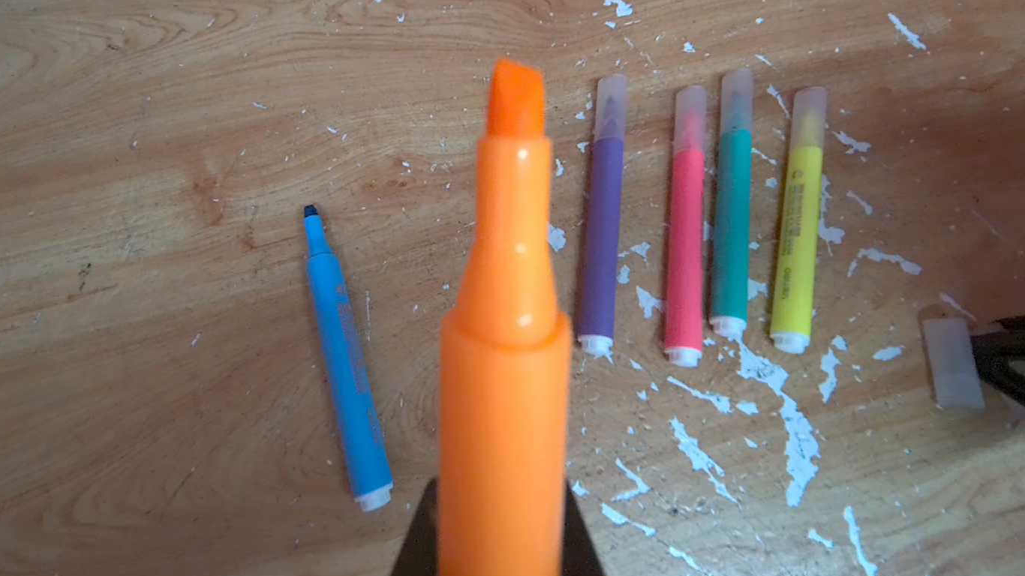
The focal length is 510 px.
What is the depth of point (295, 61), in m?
0.271
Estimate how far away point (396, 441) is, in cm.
21.2
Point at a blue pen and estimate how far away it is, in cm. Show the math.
Pixel: (347, 359)
Edges: (313, 206), (377, 509)
Size in pixels = sqrt((377 - 313)^2 + (509 - 206)^2) = 310 px
Actual size: about 12.3 cm
Distance = focal length * actual size / size in pixels = 510 * 12.3 / 310 = 20.2 cm
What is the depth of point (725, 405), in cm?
22.5
